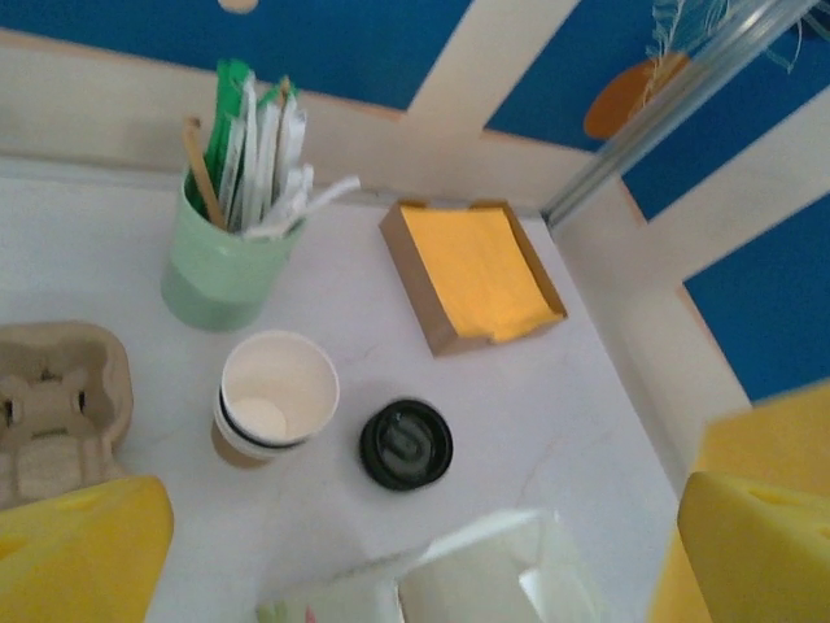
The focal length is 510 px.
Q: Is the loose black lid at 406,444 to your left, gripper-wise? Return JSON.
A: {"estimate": true}
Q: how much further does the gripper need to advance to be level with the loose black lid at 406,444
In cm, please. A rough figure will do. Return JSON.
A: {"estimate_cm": 34}
